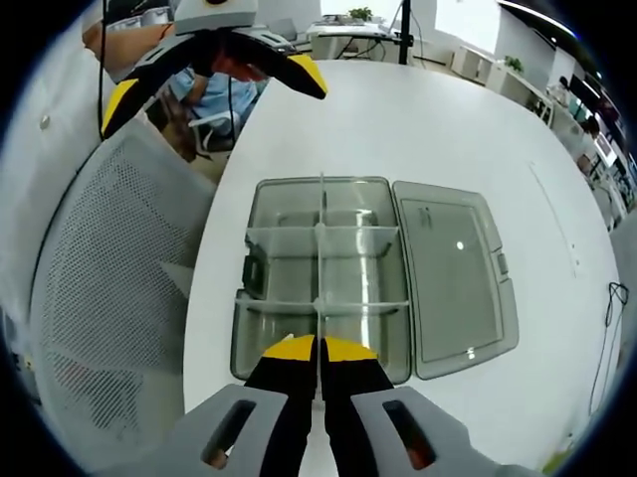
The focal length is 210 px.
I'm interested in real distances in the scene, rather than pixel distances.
As the crow flies, point <312, 313> to point <291, 330> is 2 centimetres.
The image puts point <240, 116> at a depth of 77 centimetres.
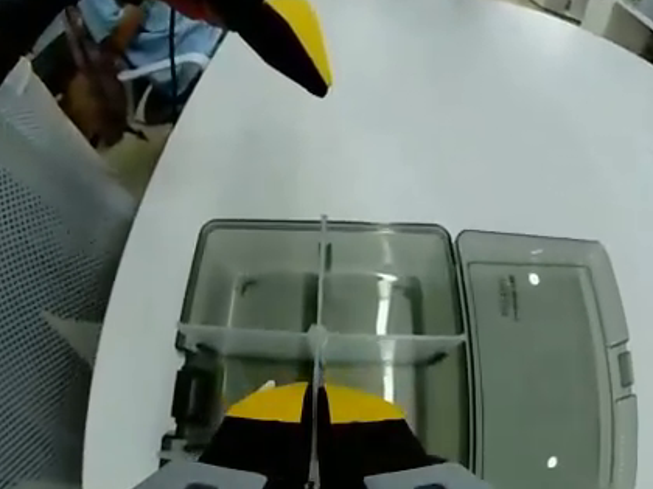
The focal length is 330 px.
As the crow flies, the box located at <540, 356> to point <532, 287> is 4 centimetres.
The image puts the box located at <540, 356> at a depth of 13 centimetres.
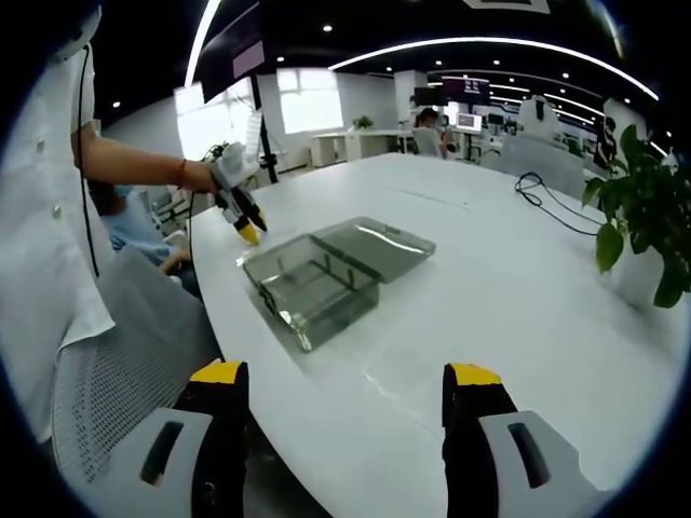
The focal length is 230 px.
As the crow flies, the box located at <311, 278> to point <289, 236> is 16 centimetres.
The image puts the box located at <311, 278> at a depth of 33 centimetres.
